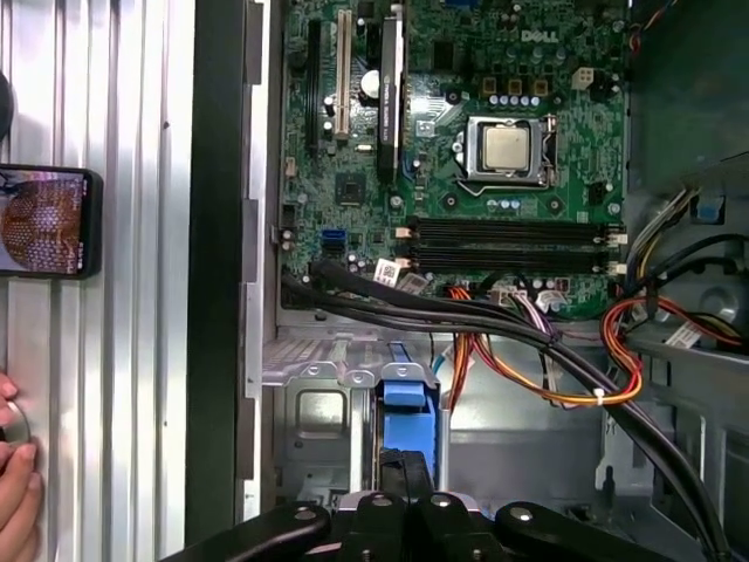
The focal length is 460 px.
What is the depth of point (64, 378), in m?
0.35
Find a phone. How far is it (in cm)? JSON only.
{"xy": [50, 205], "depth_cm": 33.1}
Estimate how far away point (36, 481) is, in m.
0.34
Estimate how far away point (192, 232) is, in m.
0.17
